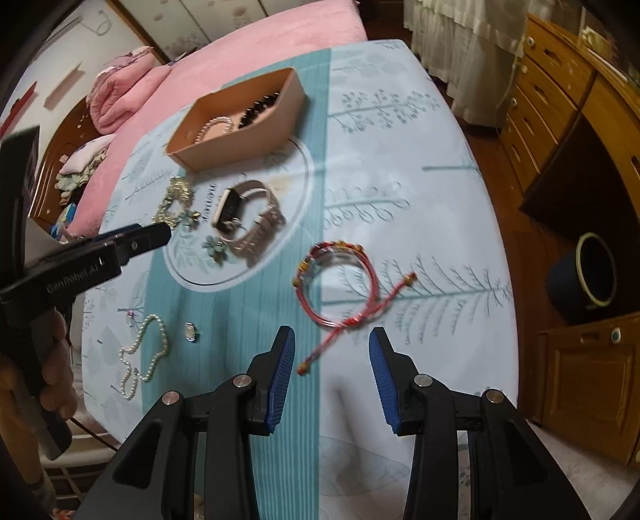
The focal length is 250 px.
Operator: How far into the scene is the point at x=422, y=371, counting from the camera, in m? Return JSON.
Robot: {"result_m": 0.152}
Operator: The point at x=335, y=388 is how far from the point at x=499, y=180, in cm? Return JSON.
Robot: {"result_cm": 108.6}
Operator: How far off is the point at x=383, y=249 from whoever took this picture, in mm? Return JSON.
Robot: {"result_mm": 182}
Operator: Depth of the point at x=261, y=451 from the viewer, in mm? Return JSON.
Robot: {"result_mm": 161}
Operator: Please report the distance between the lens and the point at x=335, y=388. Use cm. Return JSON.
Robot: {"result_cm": 16.4}
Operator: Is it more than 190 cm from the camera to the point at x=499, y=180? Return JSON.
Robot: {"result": false}
